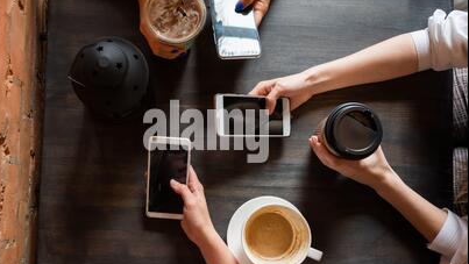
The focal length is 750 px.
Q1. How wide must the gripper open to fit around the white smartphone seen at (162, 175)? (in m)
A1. About 0.07 meters

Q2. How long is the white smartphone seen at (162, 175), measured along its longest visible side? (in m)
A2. About 0.14 meters

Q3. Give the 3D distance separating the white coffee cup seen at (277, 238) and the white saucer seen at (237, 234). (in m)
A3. About 0.07 meters

